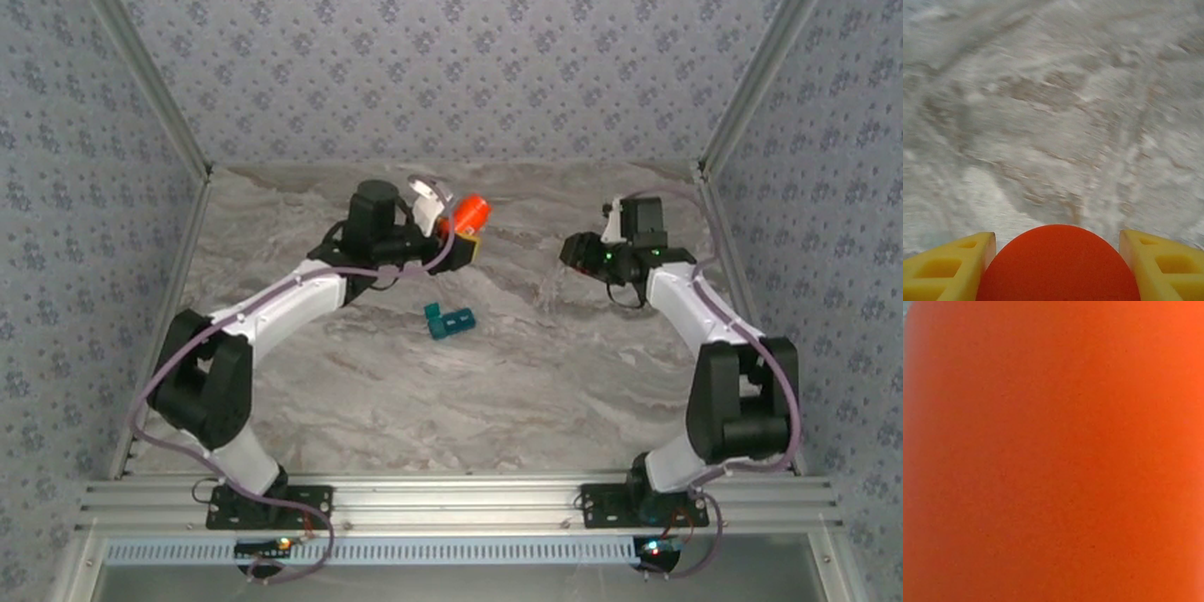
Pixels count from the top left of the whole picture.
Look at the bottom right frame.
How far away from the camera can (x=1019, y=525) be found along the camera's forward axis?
1.99 inches

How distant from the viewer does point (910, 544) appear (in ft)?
0.190

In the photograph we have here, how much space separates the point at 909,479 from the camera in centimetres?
5.9

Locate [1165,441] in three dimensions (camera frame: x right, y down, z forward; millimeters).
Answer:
(10, -1, 48)

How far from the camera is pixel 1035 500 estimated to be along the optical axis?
50 mm

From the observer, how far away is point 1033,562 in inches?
1.96

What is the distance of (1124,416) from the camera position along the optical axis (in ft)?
0.158

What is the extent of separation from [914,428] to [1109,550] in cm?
2.5

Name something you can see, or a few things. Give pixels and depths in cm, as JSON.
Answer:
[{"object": "bottle", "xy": [1134, 457], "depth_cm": 4.8}]

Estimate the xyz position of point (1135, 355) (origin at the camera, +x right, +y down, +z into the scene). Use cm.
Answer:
(0.7, -0.9, 4.8)

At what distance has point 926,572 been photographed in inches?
2.19

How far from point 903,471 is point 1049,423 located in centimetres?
1.9

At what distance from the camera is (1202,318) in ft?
0.157

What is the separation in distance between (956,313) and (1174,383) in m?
0.024
